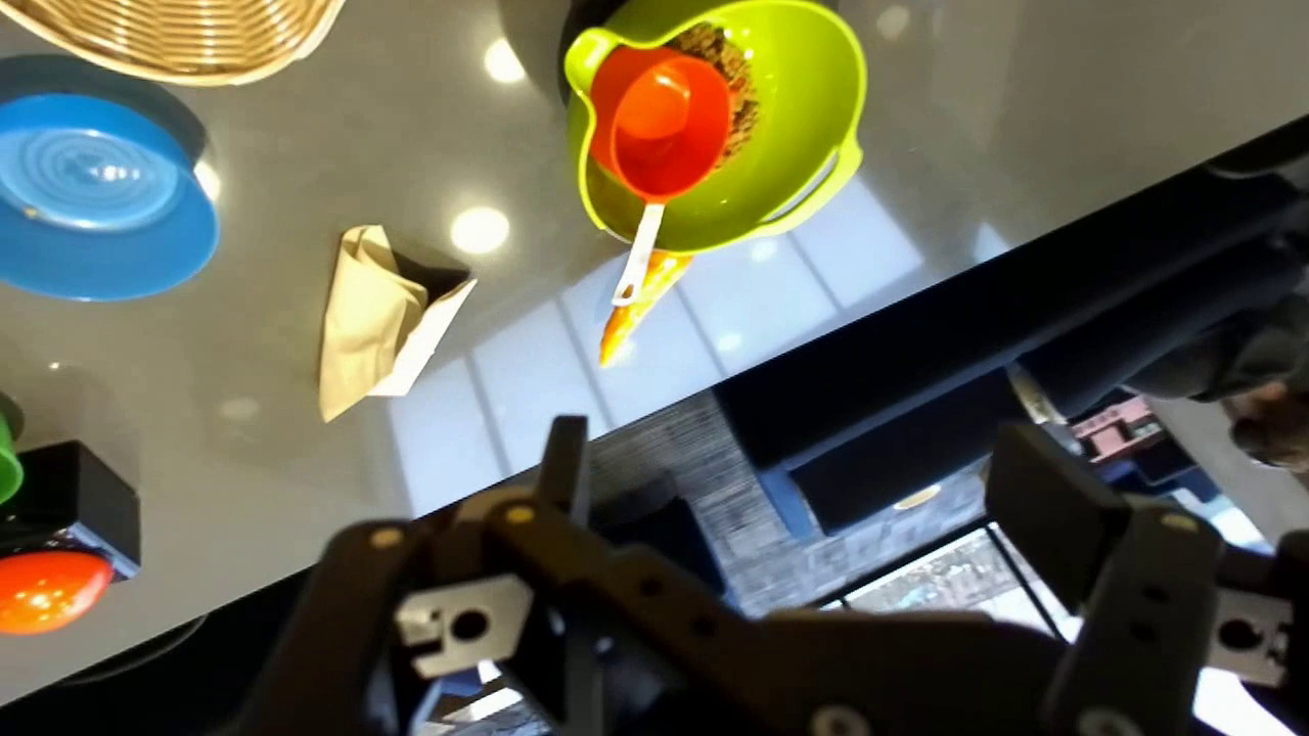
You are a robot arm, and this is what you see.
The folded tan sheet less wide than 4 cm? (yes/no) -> No.
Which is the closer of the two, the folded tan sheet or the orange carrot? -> The folded tan sheet is closer.
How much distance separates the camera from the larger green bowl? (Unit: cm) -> Roughly 50.9 cm.
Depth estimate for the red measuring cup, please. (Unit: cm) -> Approximately 49.1 cm.
